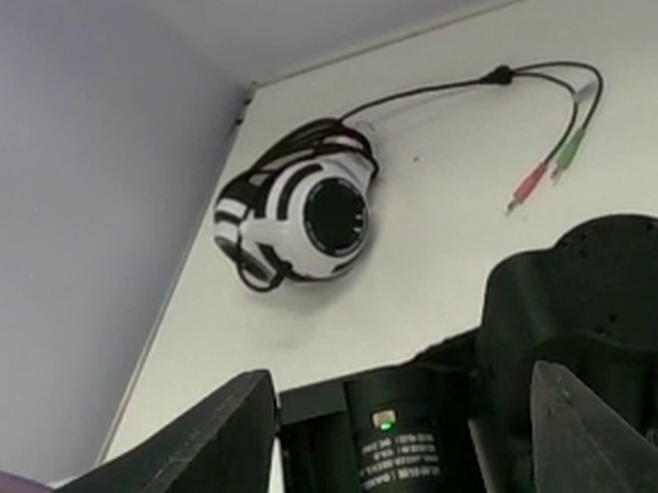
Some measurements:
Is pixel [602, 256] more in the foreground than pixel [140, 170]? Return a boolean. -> true
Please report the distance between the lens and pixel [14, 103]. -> about 947 millimetres
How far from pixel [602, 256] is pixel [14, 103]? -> about 803 millimetres
